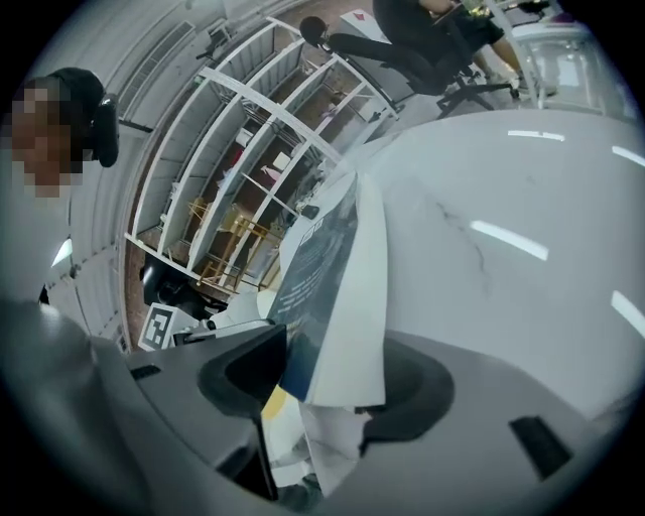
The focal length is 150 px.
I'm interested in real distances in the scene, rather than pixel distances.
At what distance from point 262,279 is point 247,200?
3.542 ft

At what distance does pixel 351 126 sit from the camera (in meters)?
1.77

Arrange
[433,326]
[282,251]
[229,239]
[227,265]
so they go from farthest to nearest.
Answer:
1. [229,239]
2. [227,265]
3. [282,251]
4. [433,326]

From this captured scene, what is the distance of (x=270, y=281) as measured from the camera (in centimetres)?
167.0

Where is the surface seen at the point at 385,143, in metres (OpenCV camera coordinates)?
(0.155, -0.278, 0.322)

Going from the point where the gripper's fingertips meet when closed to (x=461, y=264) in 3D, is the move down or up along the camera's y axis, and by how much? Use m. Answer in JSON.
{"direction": "up", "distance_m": 0.043}

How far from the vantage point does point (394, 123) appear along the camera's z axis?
4.704 feet

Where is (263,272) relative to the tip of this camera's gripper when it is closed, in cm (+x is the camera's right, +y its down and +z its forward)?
(-73.2, 19.0, 164.3)

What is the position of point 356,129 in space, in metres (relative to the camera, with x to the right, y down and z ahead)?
(0.453, -1.762, 1.789)

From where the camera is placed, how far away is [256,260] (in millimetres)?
2091

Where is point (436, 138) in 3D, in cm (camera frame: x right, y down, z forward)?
(18.8, -19.1, 18.2)

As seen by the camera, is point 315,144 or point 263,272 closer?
point 315,144

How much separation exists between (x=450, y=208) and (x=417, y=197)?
0.171 feet

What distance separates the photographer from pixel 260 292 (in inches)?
29.49

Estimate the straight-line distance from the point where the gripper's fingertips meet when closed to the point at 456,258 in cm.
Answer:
13.1

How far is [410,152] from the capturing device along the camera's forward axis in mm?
224

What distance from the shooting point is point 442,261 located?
0.384ft

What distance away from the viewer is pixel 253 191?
1.83 m

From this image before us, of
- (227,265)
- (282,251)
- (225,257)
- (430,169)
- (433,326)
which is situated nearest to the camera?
(433,326)

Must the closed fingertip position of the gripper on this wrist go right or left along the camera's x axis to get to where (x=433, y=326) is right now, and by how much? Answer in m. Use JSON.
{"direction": "right", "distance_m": 0.095}

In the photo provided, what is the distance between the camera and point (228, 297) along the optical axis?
2302 mm

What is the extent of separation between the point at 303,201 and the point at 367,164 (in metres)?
1.37

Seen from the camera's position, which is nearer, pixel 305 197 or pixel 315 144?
pixel 315 144

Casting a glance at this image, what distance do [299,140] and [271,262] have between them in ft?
5.17

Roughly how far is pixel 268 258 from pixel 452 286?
6.244ft

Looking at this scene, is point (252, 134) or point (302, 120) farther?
point (302, 120)

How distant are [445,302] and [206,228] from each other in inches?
70.58
